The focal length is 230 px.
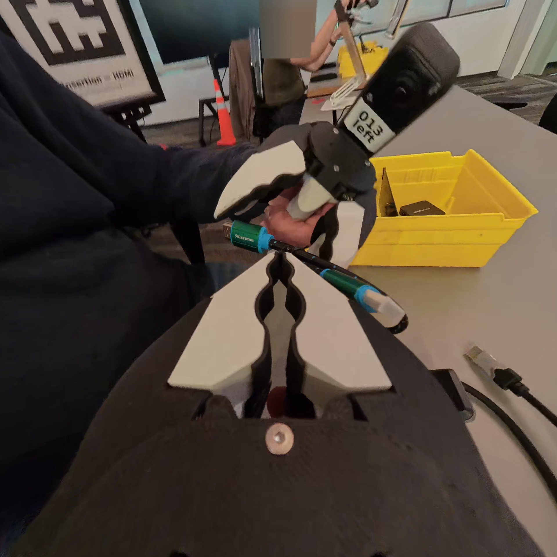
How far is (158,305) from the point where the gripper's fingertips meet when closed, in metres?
0.225

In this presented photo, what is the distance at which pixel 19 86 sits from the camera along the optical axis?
24.5cm

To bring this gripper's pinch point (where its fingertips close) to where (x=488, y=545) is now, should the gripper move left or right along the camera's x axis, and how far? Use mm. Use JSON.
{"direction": "right", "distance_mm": 33}

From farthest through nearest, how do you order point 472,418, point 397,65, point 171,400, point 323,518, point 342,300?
point 472,418
point 397,65
point 342,300
point 171,400
point 323,518

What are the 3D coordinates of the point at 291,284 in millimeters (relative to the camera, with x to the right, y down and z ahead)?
(6, 3, 105)

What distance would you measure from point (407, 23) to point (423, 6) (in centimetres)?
27.8

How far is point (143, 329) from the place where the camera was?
0.276m

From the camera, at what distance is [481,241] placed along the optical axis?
320 mm

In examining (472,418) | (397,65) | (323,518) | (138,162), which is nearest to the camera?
(323,518)

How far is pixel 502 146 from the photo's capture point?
0.638m

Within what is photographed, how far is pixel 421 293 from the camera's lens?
1.137ft

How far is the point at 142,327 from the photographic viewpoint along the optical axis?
0.275m

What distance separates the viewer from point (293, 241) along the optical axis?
24.2 centimetres

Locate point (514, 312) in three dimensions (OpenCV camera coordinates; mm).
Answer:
(309, 45, 306)

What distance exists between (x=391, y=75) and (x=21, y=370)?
351 mm

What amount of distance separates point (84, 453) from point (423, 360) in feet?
1.059

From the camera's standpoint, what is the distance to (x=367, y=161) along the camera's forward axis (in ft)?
0.710

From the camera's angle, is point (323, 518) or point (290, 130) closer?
point (323, 518)

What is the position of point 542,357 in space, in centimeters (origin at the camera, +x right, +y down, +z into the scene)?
(30.0, 8.9, 26.5)

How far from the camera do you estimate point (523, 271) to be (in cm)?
34.8

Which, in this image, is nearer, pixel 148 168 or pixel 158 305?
pixel 158 305

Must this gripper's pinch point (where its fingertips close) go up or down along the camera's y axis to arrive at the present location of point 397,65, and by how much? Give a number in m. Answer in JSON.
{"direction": "up", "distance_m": 0.120}

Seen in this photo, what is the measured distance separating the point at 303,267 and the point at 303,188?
12.9 centimetres

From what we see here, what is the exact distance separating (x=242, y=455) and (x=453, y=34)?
18.003ft

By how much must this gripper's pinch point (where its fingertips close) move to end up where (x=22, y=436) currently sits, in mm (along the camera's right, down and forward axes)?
(-211, 145, 39)

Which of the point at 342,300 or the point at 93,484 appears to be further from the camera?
the point at 342,300

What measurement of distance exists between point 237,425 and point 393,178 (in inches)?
20.88
